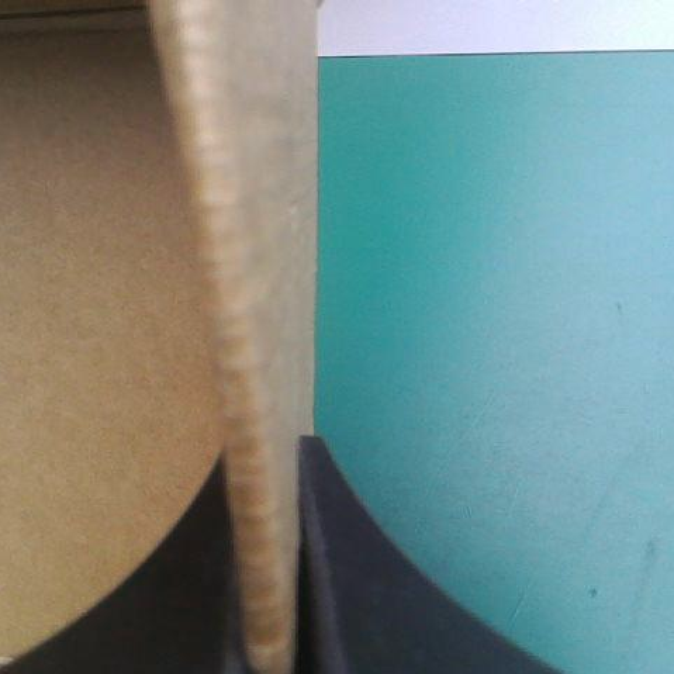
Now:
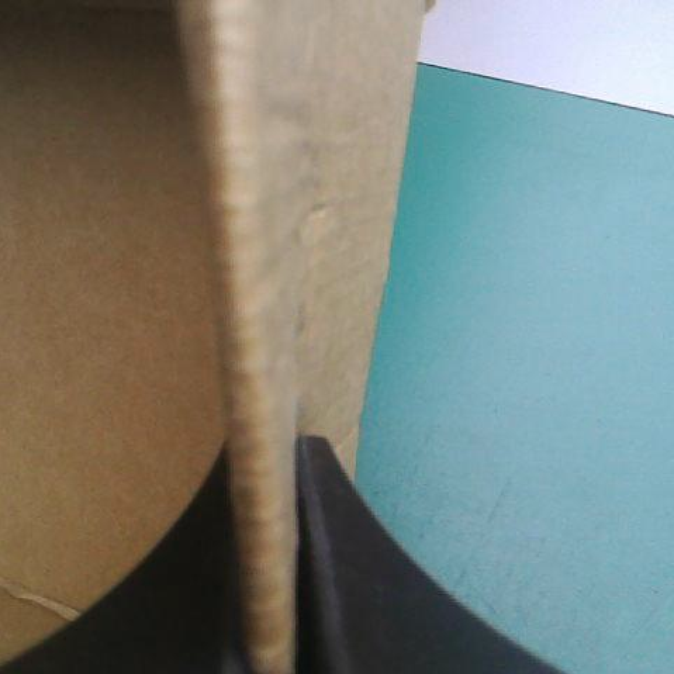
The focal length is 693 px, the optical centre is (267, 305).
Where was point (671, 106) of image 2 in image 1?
[490, 43]
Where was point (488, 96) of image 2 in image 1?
[349, 72]
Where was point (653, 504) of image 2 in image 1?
[470, 349]
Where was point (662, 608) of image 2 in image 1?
[476, 421]
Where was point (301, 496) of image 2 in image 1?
on the gripper
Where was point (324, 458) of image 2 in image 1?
on the gripper
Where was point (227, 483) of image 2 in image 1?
on the gripper
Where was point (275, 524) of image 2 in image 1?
moved
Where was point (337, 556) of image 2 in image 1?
on the gripper
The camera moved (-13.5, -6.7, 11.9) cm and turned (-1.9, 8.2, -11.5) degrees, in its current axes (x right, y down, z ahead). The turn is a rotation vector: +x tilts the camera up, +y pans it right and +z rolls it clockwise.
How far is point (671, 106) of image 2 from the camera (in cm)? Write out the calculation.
Same point in image 1: (490, 43)
Lens distortion: small
Corrected for the turn = (490, 43) rotated by (1.9, -8.2, 11.5) degrees = (435, 66)
Disparity in x = 435 - 671 = -236 px
Pixels from centre = 435 - 267 = 168 px
Depth = (focal length * move right - pixels from centre * move ahead) / disparity = (693 * (-13.5) - 168 * 11.9) / (-236) = (-9355.5 - 1999.2) / (-236) = -11354.7 / (-236) = 48.1 cm
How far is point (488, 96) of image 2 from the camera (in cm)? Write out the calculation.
Same point in image 1: (349, 72)
Lens distortion: small
Corrected for the turn = (349, 72) rotated by (1.9, -8.2, 11.5) degrees = (297, 60)
Disparity in x = 297 - 488 = -191 px
Pixels from centre = 297 - 267 = 30 px
Depth = (focal length * move right - pixels from centre * move ahead) / disparity = (693 * (-13.5) - 30 * 11.9) / (-191) = (-9355.5 - 357) / (-191) = -9712.5 / (-191) = 50.9 cm
